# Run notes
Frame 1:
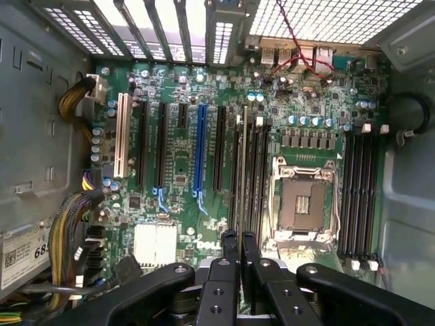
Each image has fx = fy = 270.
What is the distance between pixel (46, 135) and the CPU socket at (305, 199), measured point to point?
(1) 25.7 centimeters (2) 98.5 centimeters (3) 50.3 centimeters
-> (1)
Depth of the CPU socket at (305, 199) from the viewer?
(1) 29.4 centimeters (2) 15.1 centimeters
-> (1)
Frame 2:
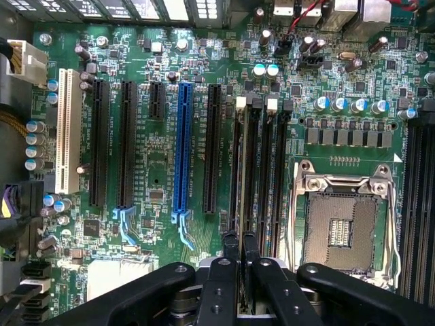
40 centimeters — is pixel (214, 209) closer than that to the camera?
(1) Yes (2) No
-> (1)
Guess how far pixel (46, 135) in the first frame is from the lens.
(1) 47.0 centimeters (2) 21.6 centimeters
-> (2)
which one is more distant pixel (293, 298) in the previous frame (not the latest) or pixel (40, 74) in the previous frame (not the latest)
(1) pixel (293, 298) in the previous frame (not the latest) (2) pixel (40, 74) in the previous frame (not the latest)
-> (2)
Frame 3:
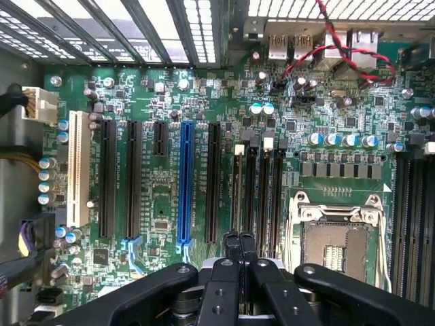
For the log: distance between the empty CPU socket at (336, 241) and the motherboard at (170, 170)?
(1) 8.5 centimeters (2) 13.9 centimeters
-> (2)
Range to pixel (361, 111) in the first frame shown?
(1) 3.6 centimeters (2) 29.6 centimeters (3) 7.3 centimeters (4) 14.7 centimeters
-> (2)
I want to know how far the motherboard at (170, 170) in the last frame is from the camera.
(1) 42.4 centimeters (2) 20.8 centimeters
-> (2)
